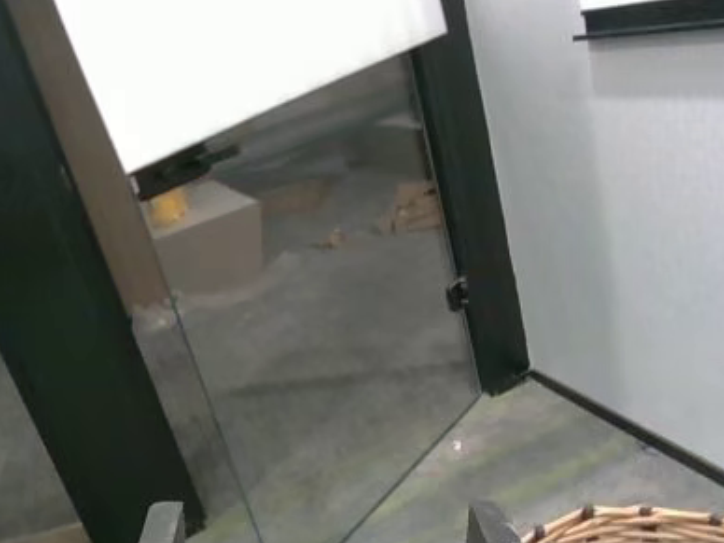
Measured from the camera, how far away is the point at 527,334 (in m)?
2.177

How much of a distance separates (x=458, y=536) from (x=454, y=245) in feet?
2.488

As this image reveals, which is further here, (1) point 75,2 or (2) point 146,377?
(2) point 146,377

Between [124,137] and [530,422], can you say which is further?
[530,422]

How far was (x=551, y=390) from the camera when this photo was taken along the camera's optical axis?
2166 mm

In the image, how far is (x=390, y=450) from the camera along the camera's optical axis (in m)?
1.910

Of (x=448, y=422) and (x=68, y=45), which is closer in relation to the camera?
(x=68, y=45)

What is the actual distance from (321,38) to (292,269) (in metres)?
0.490

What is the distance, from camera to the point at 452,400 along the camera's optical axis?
2.111 meters

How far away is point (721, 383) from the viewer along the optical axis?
1.574 metres

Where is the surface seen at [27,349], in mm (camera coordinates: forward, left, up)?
(1622, 778, -182)

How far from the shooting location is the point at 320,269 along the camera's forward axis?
5.493ft

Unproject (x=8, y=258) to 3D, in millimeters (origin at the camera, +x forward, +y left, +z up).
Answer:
(1560, 788, 30)

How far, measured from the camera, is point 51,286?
1612 mm

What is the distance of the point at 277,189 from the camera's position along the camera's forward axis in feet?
5.099

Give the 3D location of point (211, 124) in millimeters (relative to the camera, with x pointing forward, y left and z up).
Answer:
(1380, 286, 279)

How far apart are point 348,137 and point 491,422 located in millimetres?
923

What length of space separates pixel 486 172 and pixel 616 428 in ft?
2.438

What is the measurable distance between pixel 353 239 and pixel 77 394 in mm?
763

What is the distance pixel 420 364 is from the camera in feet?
6.538

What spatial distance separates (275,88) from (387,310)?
2.140ft
